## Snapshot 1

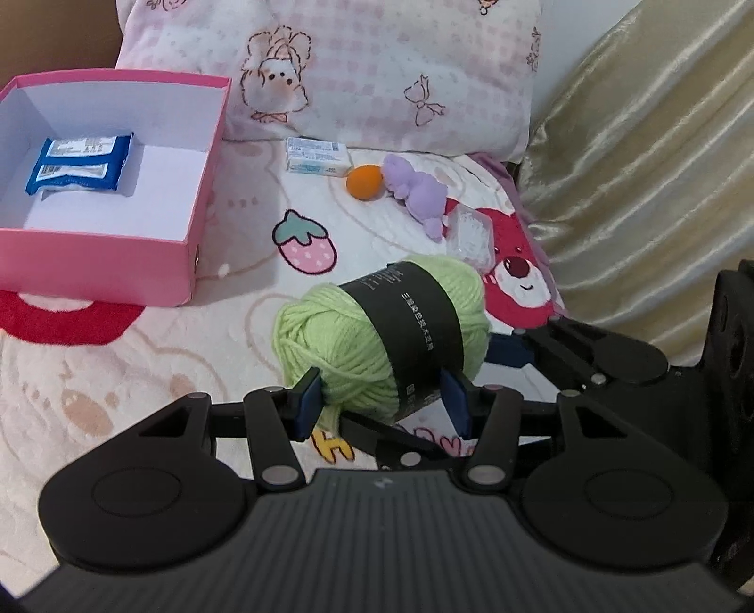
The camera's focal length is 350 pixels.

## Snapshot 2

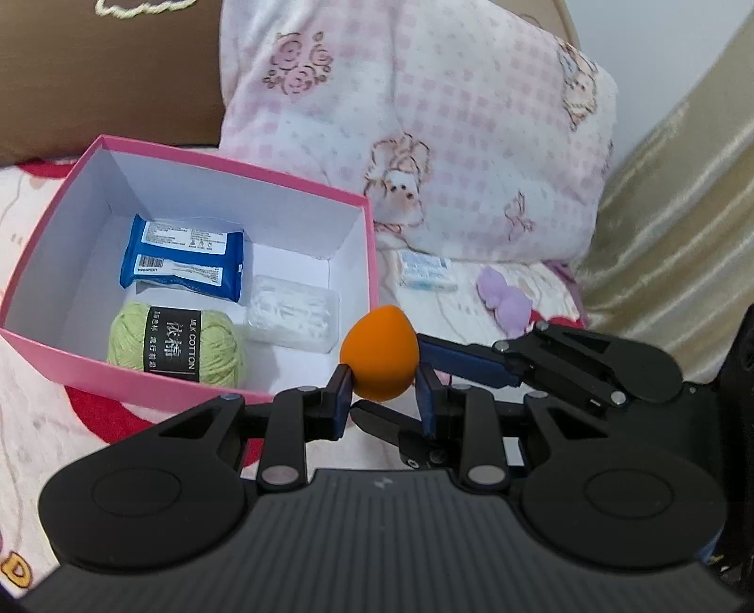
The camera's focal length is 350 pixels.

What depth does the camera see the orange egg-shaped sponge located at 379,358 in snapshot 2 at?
5.9 in or so.

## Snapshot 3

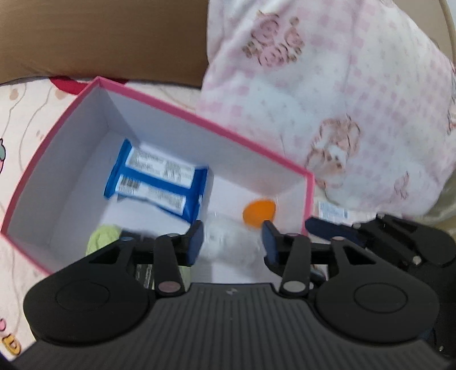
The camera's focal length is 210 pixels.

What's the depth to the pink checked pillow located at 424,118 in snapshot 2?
15.2 in from the camera.

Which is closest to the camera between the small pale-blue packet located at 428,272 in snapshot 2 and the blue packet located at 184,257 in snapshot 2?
Looks like the blue packet.

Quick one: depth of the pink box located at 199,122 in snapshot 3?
It's 8.5 in away.

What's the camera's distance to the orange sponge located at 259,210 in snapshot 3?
It's roughly 11.1 in from the lens.

